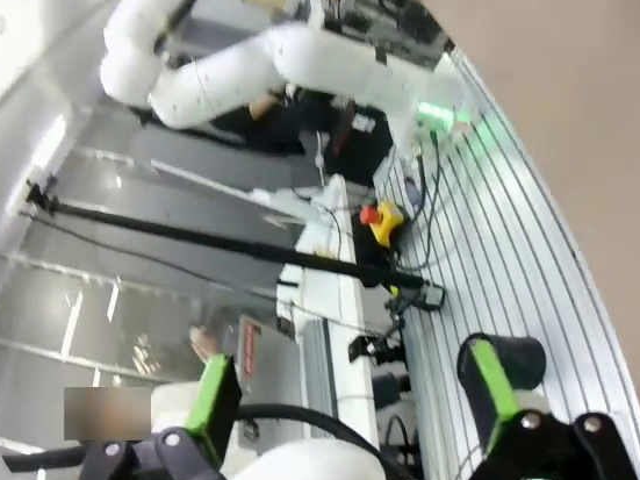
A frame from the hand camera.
Camera distance of point (152, 410) in m? The scene depth at point (152, 410) is 1.33m.
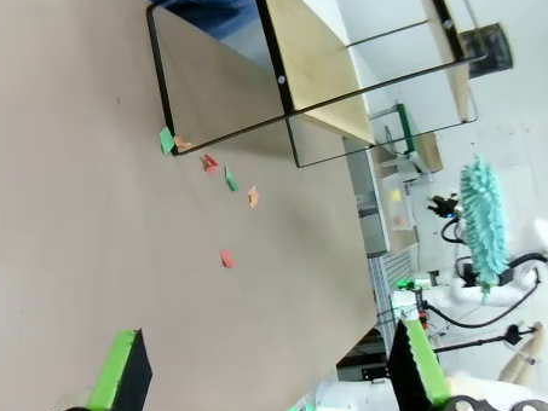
Camera distance of point (78, 195) in m? The scene depth at point (78, 195) is 0.36m.
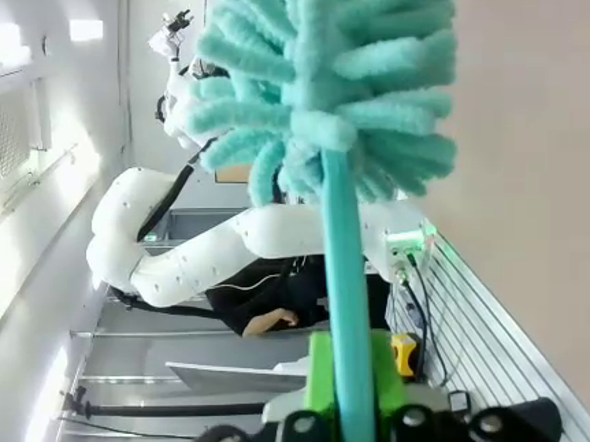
Camera distance of point (215, 211) in m? The scene depth at point (215, 211) is 6.02m.
